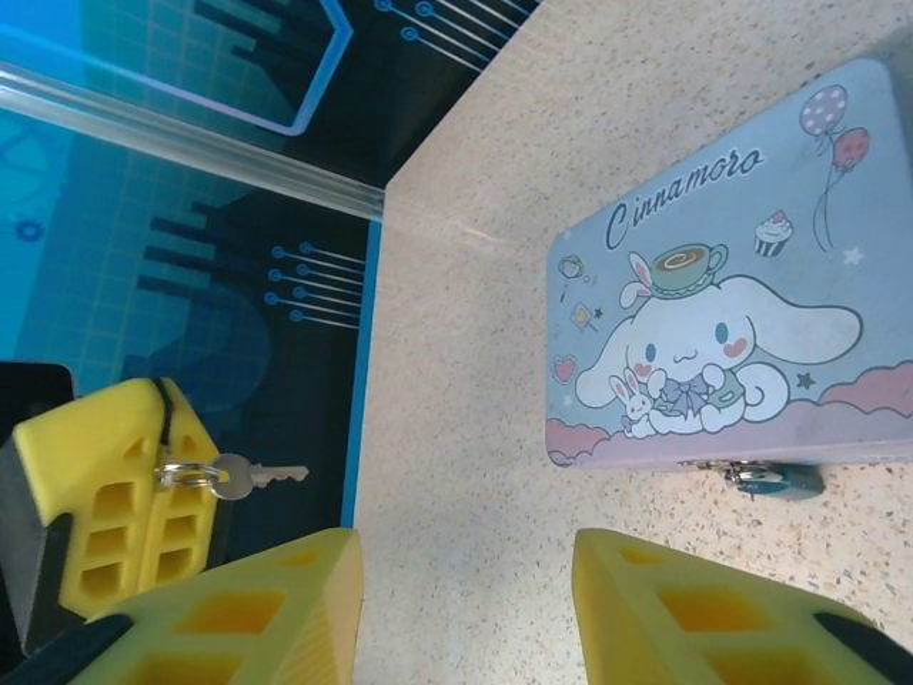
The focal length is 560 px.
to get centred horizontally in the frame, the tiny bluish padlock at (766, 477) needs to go left.
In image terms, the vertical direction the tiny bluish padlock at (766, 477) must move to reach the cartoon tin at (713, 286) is up.
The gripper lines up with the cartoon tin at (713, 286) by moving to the right.
